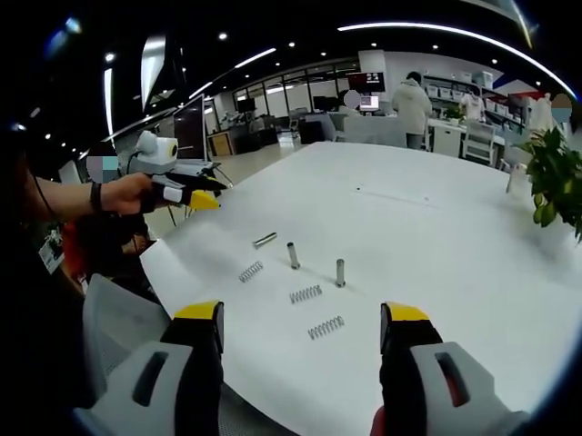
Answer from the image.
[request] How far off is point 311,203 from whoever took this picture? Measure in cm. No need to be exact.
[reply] 54 centimetres
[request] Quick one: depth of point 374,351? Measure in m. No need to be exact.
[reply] 0.20 metres
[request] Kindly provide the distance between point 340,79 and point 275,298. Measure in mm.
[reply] 6218 millimetres
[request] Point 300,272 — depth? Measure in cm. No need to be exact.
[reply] 34 centimetres
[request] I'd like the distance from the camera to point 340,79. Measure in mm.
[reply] 4496 millimetres
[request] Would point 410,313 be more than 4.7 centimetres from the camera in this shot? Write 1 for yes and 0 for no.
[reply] 1
